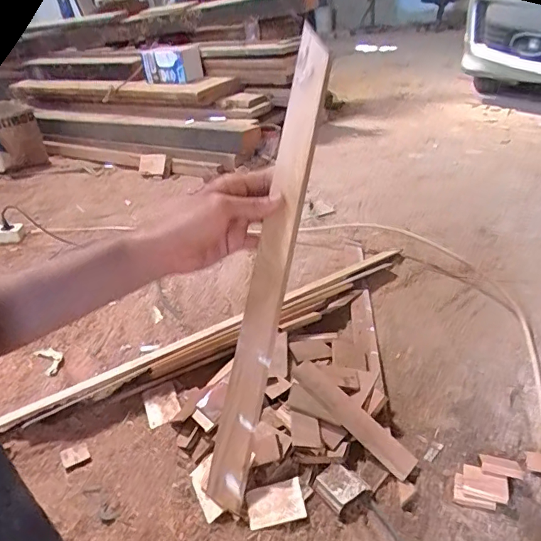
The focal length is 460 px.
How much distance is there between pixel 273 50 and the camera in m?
1.923

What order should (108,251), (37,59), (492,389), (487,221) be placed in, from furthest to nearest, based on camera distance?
1. (37,59)
2. (487,221)
3. (492,389)
4. (108,251)

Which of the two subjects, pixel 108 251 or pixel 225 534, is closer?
pixel 108 251

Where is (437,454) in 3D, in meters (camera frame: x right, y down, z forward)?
(0.215, 0.237, 0.590)

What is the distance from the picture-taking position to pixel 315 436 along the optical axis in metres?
0.588

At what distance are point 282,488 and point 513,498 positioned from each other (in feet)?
0.883

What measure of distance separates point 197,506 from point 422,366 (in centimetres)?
38.7

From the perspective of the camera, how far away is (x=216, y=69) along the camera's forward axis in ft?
6.389

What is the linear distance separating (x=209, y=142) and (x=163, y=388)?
1.232 m

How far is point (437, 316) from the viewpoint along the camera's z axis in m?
0.794

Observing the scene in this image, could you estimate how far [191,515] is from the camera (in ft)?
1.846

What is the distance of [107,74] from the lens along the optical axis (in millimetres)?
2190

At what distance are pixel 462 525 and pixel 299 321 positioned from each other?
0.370 metres

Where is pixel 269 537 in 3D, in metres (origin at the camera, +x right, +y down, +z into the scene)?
(-0.001, 0.308, 0.528)

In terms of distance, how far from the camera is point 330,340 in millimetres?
750

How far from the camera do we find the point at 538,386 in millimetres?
639

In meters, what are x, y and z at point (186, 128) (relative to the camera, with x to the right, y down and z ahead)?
(-0.331, -0.556, 1.800)

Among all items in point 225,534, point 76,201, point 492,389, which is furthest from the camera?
point 76,201

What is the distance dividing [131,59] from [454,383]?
82.33 inches

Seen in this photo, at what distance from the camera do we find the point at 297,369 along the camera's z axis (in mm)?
654

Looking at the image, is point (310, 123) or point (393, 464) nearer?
point (310, 123)

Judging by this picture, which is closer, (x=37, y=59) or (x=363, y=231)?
(x=363, y=231)

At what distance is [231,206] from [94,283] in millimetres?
150
